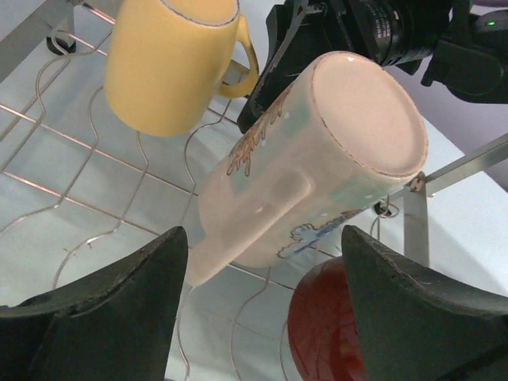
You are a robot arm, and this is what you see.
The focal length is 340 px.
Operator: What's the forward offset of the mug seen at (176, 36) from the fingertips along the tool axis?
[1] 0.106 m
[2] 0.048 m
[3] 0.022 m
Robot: [1]
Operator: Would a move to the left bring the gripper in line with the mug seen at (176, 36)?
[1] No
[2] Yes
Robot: [2]
